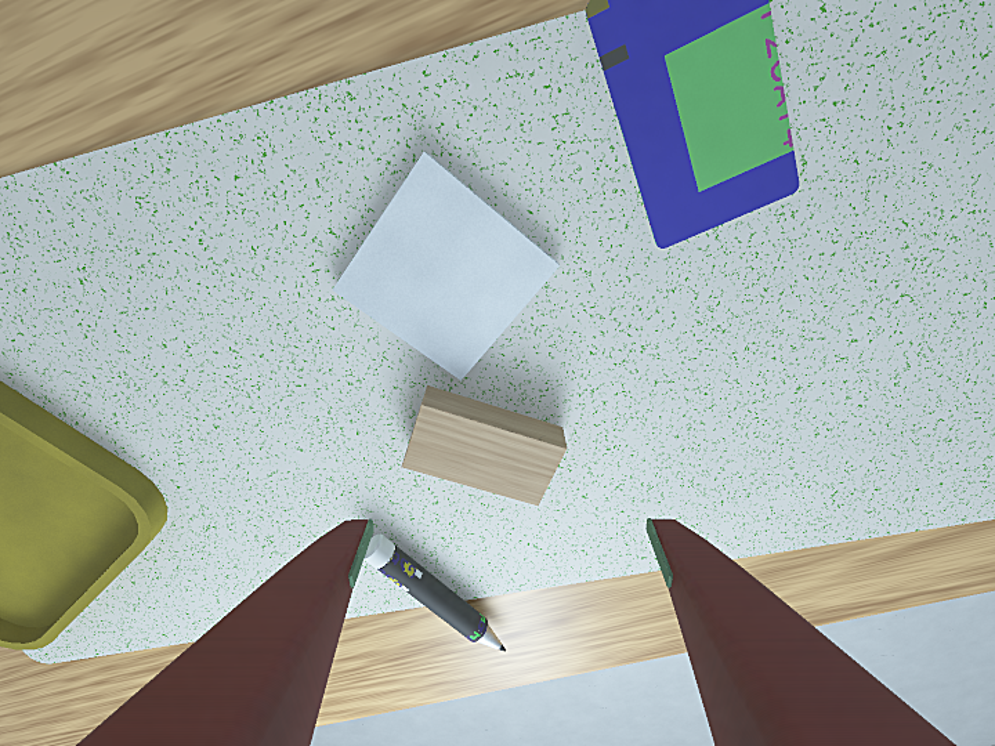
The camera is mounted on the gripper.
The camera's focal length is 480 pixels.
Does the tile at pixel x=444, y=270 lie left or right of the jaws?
Relative to the gripper, the tile at pixel x=444, y=270 is on the left.
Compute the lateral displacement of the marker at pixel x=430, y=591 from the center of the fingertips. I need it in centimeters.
The sideways correction needed to align the end effector with the marker at pixel x=430, y=591 is 4cm left.
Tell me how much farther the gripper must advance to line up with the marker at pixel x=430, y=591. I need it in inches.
Measured along the approach axis, the fingertips are short of the marker at pixel x=430, y=591 by 3in.
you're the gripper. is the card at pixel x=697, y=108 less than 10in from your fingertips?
Yes.
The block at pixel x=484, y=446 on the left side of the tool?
Yes.
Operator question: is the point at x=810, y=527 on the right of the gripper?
Yes.
